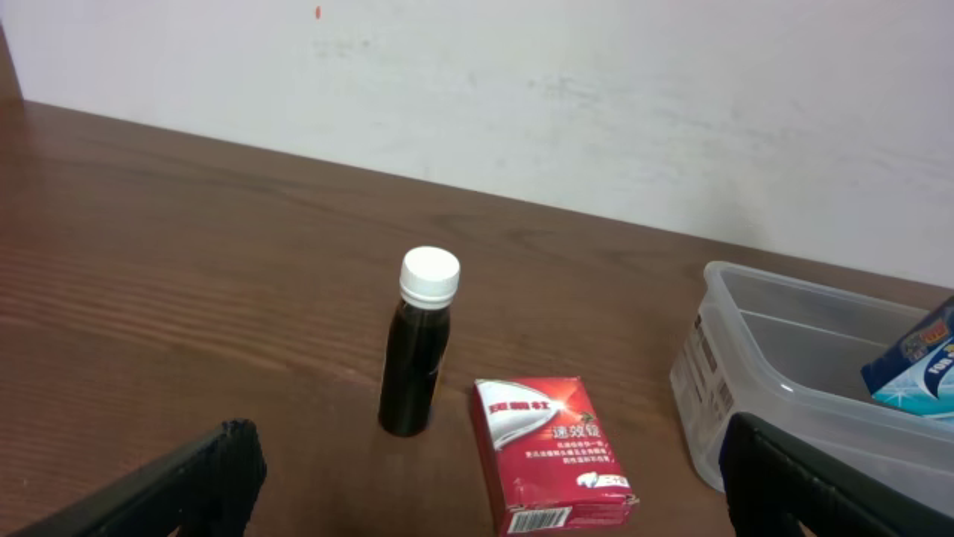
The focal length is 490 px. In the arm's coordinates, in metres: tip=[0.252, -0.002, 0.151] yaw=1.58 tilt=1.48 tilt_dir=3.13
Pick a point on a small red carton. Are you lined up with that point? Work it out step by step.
Small red carton: at (558, 485)
Where the gripper would land, going straight down: below the image
Offset right in the image ≈ 0.070 m
Offset up in the image ≈ 0.087 m
Image right, in the arm's axes = (cos(yaw), sin(yaw)) = (cos(1.58), sin(1.58)) = (-0.009, 1.000)
Image up, in the arm's axes = (-sin(yaw), cos(yaw)) = (-1.000, -0.009)
Move = offset right * image right + offset up * image up = 0.070 * (-0.009, 1.000) + 0.087 * (-1.000, -0.009) = (-0.088, 0.069) m
New position = tip + move = (0.252, -0.002) + (-0.088, 0.069) = (0.164, 0.067) m
Length of the move = sqrt((-0.088)^2 + 0.069^2) = 0.112 m
Lined up (within 0.02 m)? 0.112 >= 0.02, so no
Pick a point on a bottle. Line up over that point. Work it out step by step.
Bottle: at (419, 334)
Where the gripper would land, going straight down: below the image
Offset right in the image ≈ -0.013 m
Offset up in the image ≈ 0.132 m
Image right, in the arm's axes = (cos(yaw), sin(yaw)) = (cos(1.58), sin(1.58)) = (-0.009, 1.000)
Image up, in the arm's axes = (-sin(yaw), cos(yaw)) = (-1.000, -0.009)
Move = offset right * image right + offset up * image up = -0.013 * (-0.009, 1.000) + 0.132 * (-1.000, -0.009) = (-0.132, -0.014) m
New position = tip + move = (0.252, -0.002) + (-0.132, -0.014) = (0.120, -0.016) m
Length of the move = sqrt((-0.132)^2 + (-0.014)^2) = 0.133 m
Already lined up (within 0.02 m)? 0.133 >= 0.02, so no
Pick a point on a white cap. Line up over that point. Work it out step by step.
White cap: at (433, 266)
Where the gripper would land, going straight down: below the image
Offset right in the image ≈ -0.013 m
Offset up in the image ≈ 0.141 m
Image right, in the arm's axes = (cos(yaw), sin(yaw)) = (cos(1.58), sin(1.58)) = (-0.009, 1.000)
Image up, in the arm's axes = (-sin(yaw), cos(yaw)) = (-1.000, -0.009)
Move = offset right * image right + offset up * image up = -0.013 * (-0.009, 1.000) + 0.141 * (-1.000, -0.009) = (-0.141, -0.014) m
New position = tip + move = (0.252, -0.002) + (-0.141, -0.014) = (0.111, -0.016) m
Length of the move = sqrt((-0.141)^2 + (-0.014)^2) = 0.142 m
Already lined up (within 0.02 m)? 0.142 >= 0.02, so no
